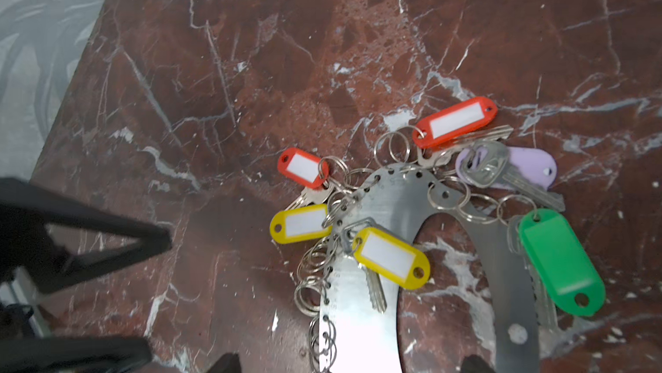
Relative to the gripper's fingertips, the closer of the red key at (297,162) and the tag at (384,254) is the tag.
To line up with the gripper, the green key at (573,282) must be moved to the left in this image.
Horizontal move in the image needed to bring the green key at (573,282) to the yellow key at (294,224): left.
